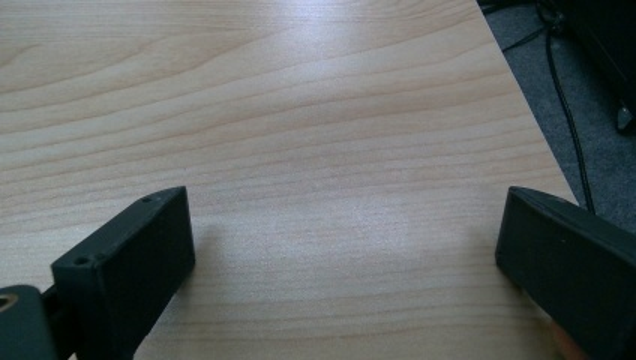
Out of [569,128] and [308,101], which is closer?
[308,101]

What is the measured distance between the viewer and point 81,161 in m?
0.112

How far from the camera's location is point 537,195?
7.6 centimetres

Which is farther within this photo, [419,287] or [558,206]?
[419,287]

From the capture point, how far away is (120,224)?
67mm

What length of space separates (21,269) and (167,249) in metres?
0.059

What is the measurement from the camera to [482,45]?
138mm

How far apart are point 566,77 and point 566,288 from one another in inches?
50.56

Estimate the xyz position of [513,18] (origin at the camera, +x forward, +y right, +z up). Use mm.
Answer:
(1168, 709, 582)

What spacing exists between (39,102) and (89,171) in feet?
0.136

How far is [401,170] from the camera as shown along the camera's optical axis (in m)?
0.110

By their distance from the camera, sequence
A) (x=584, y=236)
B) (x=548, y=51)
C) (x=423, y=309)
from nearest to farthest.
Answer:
(x=584, y=236), (x=423, y=309), (x=548, y=51)

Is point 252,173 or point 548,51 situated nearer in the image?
point 252,173

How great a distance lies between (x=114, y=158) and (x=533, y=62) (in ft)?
4.265

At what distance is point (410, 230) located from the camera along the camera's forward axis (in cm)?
10.1

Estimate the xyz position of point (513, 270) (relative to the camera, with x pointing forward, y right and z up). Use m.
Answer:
(0.082, 0.050, -0.023)

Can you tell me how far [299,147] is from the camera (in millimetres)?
114

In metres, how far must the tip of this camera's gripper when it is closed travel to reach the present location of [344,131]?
0.025

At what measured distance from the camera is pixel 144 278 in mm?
66

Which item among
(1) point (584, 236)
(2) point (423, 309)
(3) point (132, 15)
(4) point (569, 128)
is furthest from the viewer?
(4) point (569, 128)

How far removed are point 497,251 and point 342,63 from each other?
0.291 feet

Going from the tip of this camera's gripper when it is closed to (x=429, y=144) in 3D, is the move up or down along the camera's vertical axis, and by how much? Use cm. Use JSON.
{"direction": "up", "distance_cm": 1.9}

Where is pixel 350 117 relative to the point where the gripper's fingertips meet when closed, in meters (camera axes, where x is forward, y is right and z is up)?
(0.008, 0.003, 0.029)

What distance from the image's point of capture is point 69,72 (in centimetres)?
13.1

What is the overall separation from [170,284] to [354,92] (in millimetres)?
91

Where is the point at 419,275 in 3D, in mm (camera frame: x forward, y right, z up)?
(95, 30, -28)

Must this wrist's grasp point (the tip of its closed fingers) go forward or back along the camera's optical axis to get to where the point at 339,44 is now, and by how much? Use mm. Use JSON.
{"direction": "forward", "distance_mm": 26}
